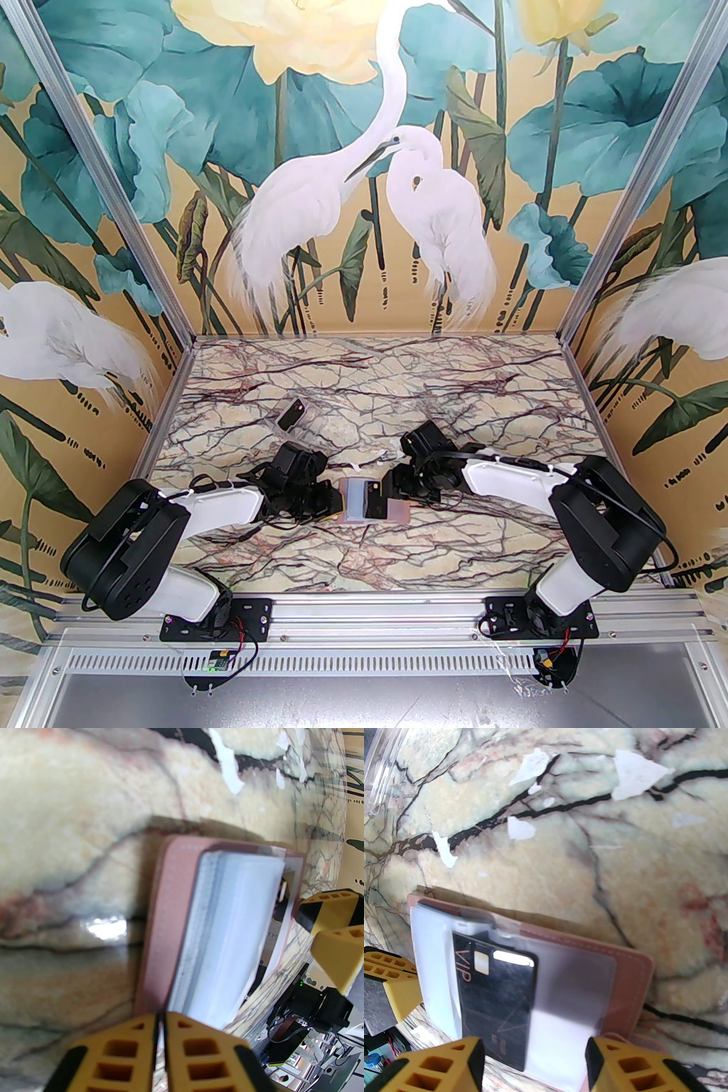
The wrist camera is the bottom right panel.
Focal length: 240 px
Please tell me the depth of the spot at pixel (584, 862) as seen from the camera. Approx. 90 millimeters.
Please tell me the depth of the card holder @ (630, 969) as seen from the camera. Approx. 83 millimeters.
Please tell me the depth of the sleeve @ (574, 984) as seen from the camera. Approx. 92 millimeters.
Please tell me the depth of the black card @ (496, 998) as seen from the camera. Approx. 112 millimeters.
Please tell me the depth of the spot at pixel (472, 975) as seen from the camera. Approx. 116 millimeters.
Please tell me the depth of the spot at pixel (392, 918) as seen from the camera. Approx. 191 millimeters.
